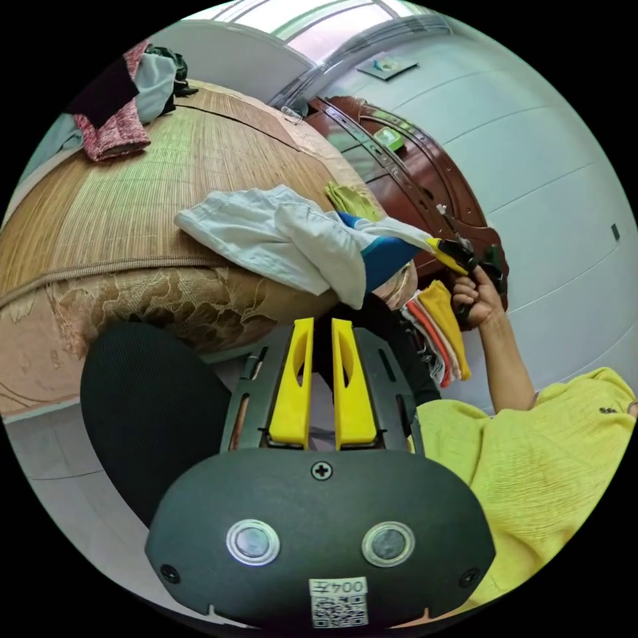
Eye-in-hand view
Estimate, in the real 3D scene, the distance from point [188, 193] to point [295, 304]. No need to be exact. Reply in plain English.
Around 29cm.
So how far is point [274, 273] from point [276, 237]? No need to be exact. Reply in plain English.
Approximately 7cm.
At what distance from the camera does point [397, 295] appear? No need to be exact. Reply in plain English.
That's 78cm.
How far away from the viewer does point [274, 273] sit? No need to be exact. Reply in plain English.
Roughly 28cm from the viewpoint.
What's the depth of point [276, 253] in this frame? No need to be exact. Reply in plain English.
30cm.
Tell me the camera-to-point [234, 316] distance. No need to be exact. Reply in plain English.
That's 27cm.
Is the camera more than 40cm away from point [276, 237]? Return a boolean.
false
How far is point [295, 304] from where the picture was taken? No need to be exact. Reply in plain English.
Somewhere near 35cm.
